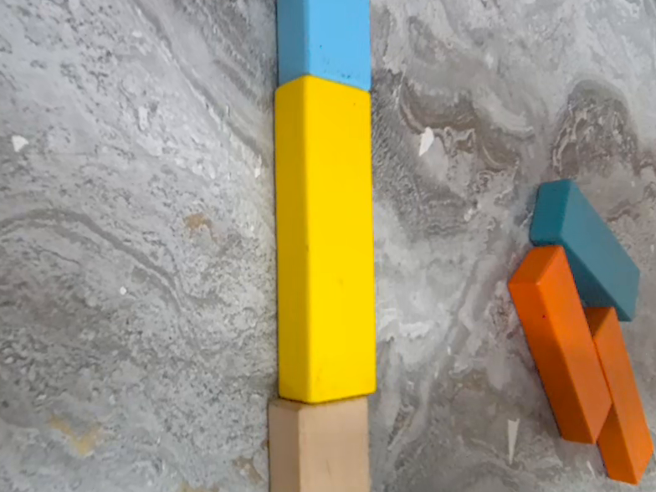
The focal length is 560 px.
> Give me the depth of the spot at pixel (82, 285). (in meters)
0.128 meters
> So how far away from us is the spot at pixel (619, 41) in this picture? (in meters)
0.375 meters
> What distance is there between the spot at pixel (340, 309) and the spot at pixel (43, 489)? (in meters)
0.092 meters
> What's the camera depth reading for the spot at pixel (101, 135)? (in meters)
0.135 meters
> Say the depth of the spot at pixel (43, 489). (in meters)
0.118 meters
